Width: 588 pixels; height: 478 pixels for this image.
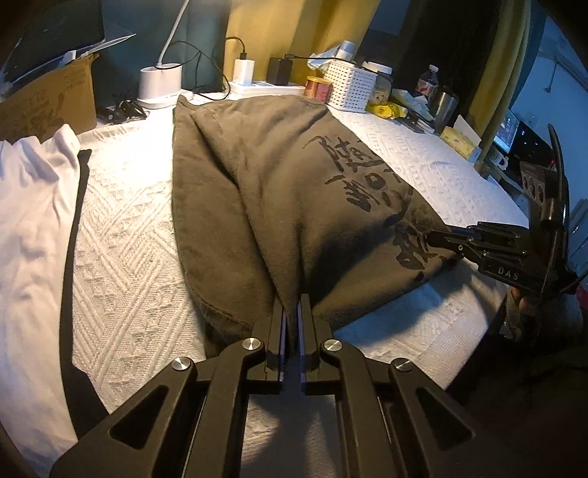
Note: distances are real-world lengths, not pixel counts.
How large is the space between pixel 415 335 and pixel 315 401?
90mm

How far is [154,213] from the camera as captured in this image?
6.30 inches

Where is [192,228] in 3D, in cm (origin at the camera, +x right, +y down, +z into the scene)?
(-7.0, -1.0, 14.8)

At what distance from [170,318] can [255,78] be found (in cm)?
51.5

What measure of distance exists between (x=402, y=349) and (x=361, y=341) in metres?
0.035

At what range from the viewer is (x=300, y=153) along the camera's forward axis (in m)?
0.226

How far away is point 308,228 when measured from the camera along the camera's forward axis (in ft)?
0.530

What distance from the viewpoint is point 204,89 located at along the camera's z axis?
0.386m

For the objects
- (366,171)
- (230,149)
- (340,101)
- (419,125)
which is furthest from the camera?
(419,125)

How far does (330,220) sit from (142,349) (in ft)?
0.508

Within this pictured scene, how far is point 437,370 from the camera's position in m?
0.124

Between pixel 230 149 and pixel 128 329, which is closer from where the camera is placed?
pixel 128 329

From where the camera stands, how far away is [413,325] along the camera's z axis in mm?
148

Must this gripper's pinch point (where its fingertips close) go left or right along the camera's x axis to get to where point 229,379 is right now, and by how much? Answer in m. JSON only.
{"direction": "left", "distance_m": 0.019}

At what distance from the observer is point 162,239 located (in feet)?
0.486

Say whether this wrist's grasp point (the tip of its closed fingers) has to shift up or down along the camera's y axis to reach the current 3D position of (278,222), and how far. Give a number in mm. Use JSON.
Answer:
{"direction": "up", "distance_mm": 49}

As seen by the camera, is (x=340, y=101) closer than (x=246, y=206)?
No

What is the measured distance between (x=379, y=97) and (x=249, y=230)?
0.532 m

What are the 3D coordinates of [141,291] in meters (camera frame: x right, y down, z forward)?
(-0.097, 0.032, 0.120)

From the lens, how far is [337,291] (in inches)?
5.61

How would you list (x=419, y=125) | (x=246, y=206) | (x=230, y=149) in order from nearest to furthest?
(x=246, y=206)
(x=230, y=149)
(x=419, y=125)

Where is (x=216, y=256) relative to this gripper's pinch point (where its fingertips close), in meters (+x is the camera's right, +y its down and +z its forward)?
(-0.049, -0.026, 0.010)

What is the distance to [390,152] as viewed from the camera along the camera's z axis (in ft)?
1.151

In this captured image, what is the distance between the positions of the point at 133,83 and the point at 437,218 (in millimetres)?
558

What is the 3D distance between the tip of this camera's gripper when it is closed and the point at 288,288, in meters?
0.008

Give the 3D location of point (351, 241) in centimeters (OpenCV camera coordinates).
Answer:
(4.4, -0.1, 16.4)

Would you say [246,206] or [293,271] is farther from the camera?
[246,206]
